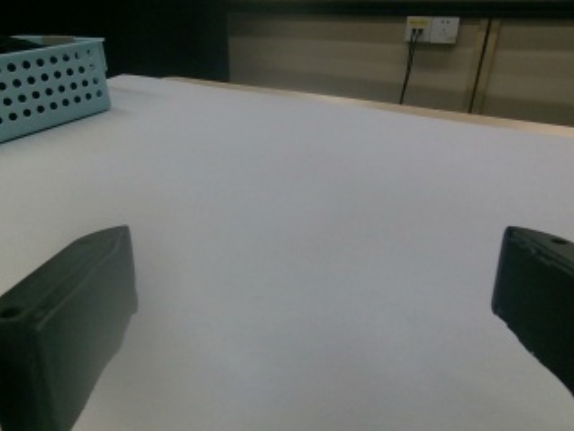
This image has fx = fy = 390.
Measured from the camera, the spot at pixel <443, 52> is 1.335m away.
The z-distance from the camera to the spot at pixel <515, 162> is 0.328m.
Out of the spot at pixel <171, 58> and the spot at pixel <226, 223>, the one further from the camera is the spot at pixel <171, 58>.
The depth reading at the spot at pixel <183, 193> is 0.297m.
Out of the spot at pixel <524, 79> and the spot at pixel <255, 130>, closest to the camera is the spot at pixel <255, 130>.
